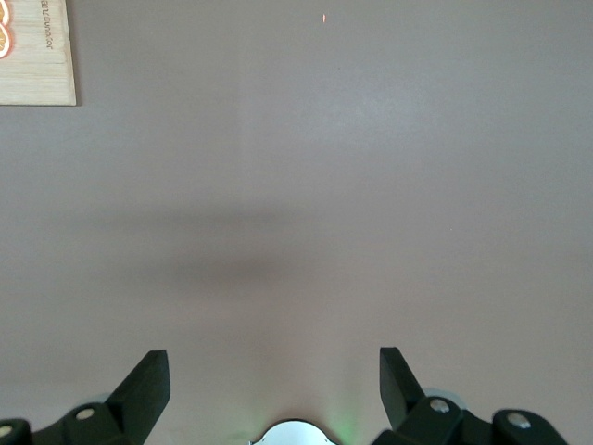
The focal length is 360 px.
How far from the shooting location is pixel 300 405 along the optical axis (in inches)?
27.72

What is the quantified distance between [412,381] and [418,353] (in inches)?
24.33

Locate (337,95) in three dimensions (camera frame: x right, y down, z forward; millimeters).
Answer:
(64, -212, 592)

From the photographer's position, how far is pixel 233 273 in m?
0.656

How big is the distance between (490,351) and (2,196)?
941 mm

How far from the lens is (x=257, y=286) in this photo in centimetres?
65.9

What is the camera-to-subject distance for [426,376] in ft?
2.247

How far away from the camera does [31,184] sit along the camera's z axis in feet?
2.074

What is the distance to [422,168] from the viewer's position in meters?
0.611

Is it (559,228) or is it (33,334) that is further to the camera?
(33,334)

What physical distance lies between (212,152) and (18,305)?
0.479m

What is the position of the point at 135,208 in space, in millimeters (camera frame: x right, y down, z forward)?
(-291, -28, 637)

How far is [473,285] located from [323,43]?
495 mm

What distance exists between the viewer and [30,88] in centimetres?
59.4

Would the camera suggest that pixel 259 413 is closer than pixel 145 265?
No

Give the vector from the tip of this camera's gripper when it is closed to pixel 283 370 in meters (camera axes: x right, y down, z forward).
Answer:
(-0.020, 0.223, 0.526)

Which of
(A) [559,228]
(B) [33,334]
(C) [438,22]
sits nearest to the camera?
(C) [438,22]

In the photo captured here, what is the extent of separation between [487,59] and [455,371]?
0.558 metres

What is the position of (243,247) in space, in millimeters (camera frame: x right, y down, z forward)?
(-100, 43, 646)

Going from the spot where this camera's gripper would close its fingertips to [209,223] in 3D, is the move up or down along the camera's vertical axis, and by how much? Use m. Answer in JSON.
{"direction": "up", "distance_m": 0.060}

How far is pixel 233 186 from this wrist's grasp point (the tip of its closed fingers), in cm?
48.9

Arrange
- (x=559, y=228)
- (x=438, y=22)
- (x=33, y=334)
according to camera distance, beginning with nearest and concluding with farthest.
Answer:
(x=438, y=22)
(x=559, y=228)
(x=33, y=334)

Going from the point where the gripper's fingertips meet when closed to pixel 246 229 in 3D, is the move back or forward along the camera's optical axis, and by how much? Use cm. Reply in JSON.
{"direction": "forward", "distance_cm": 47.6}

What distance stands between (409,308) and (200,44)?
583mm

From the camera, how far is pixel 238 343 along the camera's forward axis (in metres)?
0.682

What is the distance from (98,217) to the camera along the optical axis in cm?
64.1
